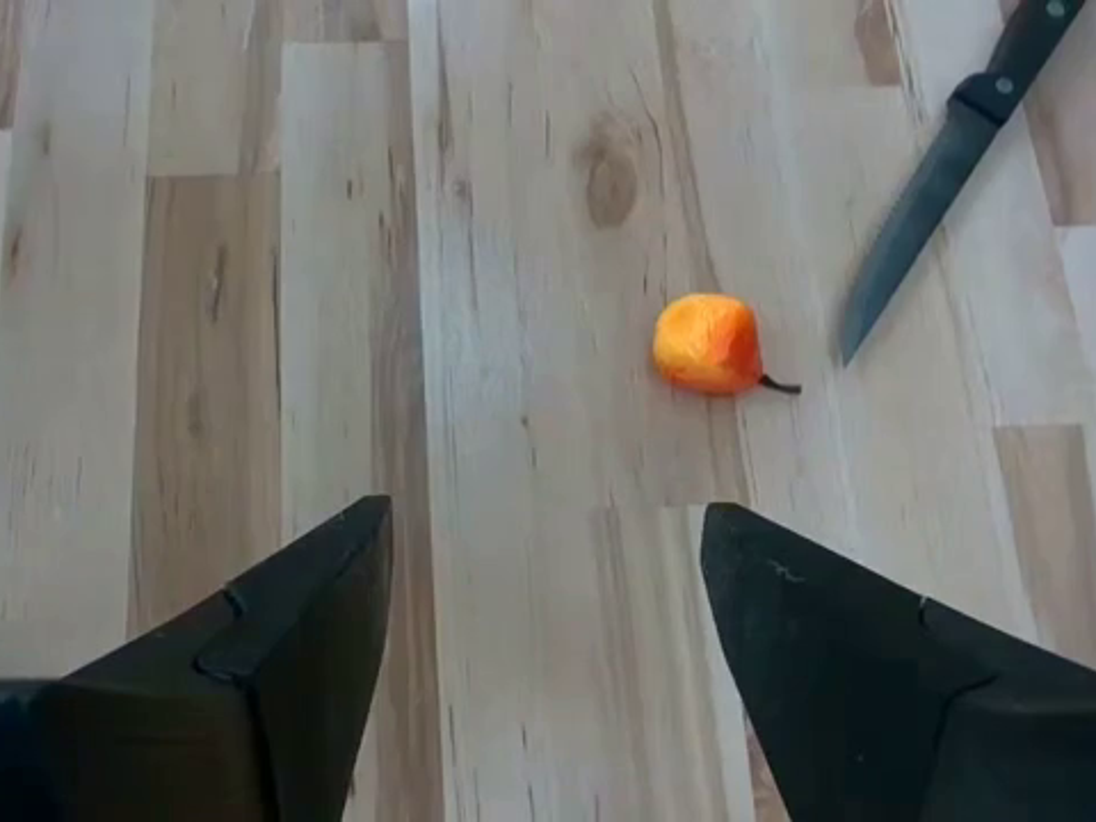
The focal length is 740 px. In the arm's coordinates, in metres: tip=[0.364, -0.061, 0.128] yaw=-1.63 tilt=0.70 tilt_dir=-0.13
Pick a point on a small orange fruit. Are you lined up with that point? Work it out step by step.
Small orange fruit: at (704, 343)
Going straight down, the gripper lands at: (498, 617)
Error right in the picture ≈ 0.058 m
Error up in the picture ≈ 0.075 m
Picture right, in the arm's axes = (cos(yaw), sin(yaw)) = (cos(-1.63), sin(-1.63)) = (-0.059, -0.998)
Picture up, in the arm's axes = (-sin(yaw), cos(yaw)) = (0.998, -0.059)
Move = error right × picture right + error up × picture up = 0.058 × (-0.059, -0.998) + 0.075 × (0.998, -0.059) = (0.071, -0.062) m
Target = tip + move = (0.364, -0.061) + (0.071, -0.062) = (0.435, -0.123) m
Distance to move = √(0.071² + (-0.062)²) = 0.094 m
Lined up (within 0.02 m)? 0.094 ≥ 0.02, so no
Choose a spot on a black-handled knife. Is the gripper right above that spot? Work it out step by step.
Black-handled knife: at (985, 101)
Going straight down, the gripper lands at: (498, 617)
Error right in the picture ≈ 0.170 m
Error up in the picture ≈ 0.172 m
Picture right, in the arm's axes = (cos(yaw), sin(yaw)) = (cos(-1.63), sin(-1.63)) = (-0.059, -0.998)
Picture up, in the arm's axes = (-sin(yaw), cos(yaw)) = (0.998, -0.059)
Move = error right × picture right + error up × picture up = 0.170 × (-0.059, -0.998) + 0.172 × (0.998, -0.059) = (0.162, -0.180) m
Target = tip + move = (0.364, -0.061) + (0.162, -0.180) = (0.526, -0.241) m
Distance to move = √(0.162² + (-0.180)²) = 0.242 m
Lined up (within 0.02 m)? 0.242 ≥ 0.02, so no
